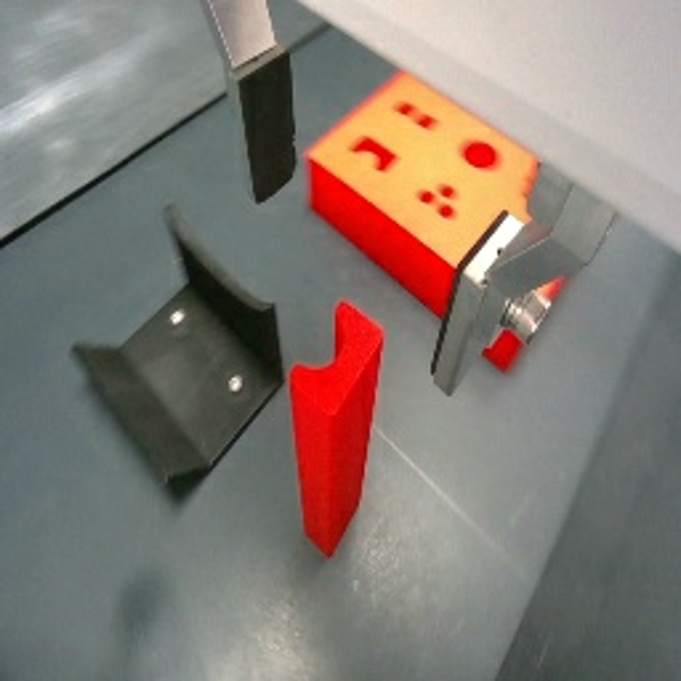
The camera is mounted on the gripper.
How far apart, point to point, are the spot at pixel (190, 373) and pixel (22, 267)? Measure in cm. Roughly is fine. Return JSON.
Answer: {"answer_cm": 21}
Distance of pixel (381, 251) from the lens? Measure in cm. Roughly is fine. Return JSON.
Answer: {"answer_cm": 38}
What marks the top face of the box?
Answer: Cutout holes of different shapes.
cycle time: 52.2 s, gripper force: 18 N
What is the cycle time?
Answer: The cycle time is 52.2 s.
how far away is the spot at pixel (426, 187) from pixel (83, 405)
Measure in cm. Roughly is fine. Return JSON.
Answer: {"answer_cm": 32}
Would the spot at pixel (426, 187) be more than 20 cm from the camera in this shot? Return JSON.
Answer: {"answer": true}
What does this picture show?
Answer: A robot gripper is over a grey surface with an upright red piece, a black bracket-like holder and a red and orange box with holes in its top.
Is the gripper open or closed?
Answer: It is open.
